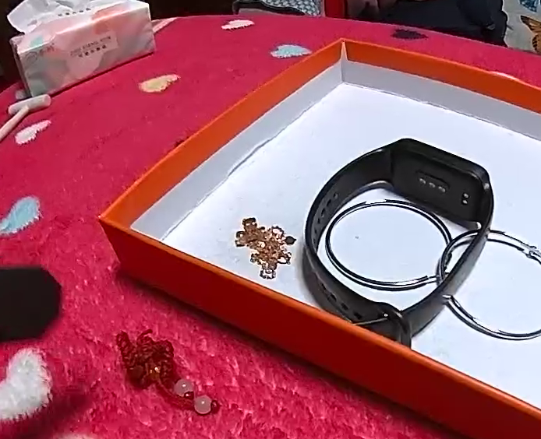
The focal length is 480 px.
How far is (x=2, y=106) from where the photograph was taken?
399 mm

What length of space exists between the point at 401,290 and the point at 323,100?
0.149m

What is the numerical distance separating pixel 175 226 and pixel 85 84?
25.6 centimetres

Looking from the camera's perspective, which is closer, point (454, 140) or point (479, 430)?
point (479, 430)

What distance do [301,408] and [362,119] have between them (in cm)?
17.0

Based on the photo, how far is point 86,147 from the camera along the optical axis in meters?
0.287

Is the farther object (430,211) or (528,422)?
(430,211)

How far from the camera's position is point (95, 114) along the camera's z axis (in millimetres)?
327

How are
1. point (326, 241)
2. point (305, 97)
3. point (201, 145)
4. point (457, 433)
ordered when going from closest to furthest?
1. point (457, 433)
2. point (326, 241)
3. point (201, 145)
4. point (305, 97)

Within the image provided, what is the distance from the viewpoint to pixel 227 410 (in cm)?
13.6

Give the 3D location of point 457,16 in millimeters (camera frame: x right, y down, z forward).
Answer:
(492, -599, 1192)

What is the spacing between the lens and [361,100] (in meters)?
0.273

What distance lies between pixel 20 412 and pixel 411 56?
0.853ft

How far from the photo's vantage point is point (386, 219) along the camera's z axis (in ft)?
0.630

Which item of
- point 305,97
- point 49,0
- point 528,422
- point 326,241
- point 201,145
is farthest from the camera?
point 49,0

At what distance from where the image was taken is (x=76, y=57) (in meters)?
0.379

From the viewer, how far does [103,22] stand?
0.376m

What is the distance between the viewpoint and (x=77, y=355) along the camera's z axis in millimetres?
159

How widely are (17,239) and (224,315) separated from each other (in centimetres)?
13.6

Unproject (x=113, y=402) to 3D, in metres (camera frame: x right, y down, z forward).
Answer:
(-0.052, 0.057, 0.142)

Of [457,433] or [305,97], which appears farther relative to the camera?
[305,97]

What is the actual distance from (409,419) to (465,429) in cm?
1.8

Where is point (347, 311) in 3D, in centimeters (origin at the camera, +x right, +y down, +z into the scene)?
(2.4, 2.9, 14.6)
